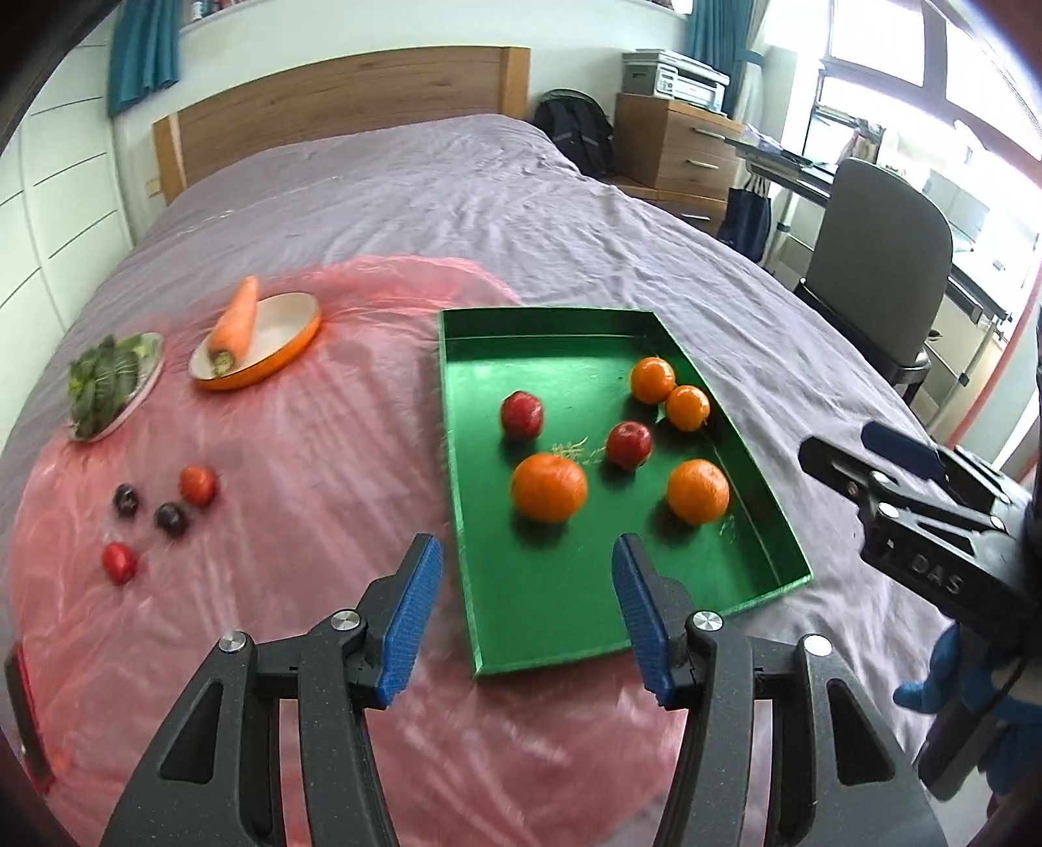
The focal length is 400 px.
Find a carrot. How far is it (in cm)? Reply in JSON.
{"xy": [229, 339], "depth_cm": 31.8}
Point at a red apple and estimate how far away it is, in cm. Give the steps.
Position in the image: (627, 445)
Endpoints: (617, 464), (641, 423)
Size in pixels = sqrt((641 - 617)^2 + (464 - 423)^2) = 48 px
Real size: about 3.3 cm
Depth = focal length * real size / size in pixels = 400 * 3.3 / 48 = 27.5 cm
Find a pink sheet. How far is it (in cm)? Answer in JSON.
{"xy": [327, 457], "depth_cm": 26.4}
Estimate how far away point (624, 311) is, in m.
0.38
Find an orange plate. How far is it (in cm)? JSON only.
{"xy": [287, 318], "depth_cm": 39.1}
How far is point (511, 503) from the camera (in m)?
0.26
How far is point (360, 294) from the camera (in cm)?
40.7
